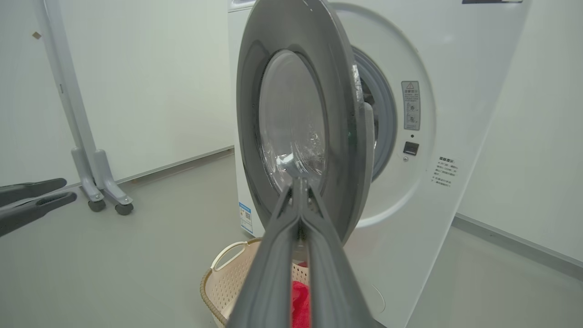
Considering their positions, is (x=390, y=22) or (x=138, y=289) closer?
(x=390, y=22)

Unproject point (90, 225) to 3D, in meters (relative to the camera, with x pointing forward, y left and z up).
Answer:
(0.802, 0.734, -0.227)

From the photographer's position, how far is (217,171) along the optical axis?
4.076 ft

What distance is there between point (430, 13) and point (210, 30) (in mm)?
1004

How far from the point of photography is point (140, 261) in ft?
2.200

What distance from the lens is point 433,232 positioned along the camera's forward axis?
1.220ft

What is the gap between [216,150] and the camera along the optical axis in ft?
4.136

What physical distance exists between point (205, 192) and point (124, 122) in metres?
0.437

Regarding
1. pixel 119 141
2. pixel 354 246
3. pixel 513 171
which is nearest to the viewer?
pixel 354 246

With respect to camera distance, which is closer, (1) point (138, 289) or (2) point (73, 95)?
(1) point (138, 289)

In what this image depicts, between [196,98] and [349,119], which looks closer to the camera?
[349,119]

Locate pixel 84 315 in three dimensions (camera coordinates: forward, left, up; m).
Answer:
(0.509, 0.494, -0.365)

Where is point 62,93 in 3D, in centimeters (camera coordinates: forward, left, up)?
(76.8, 81.6, 25.4)

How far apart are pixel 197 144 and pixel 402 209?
104.1 cm

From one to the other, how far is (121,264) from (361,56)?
0.837 m

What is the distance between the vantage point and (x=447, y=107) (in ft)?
1.017

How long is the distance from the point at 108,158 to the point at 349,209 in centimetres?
104.3

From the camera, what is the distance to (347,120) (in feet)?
0.710

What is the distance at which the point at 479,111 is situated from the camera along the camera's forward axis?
0.289 metres

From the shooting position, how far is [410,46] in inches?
12.64

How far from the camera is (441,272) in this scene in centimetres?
69.5

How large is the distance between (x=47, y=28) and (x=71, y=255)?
0.739m

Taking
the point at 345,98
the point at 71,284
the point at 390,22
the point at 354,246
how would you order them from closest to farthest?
the point at 345,98, the point at 390,22, the point at 354,246, the point at 71,284
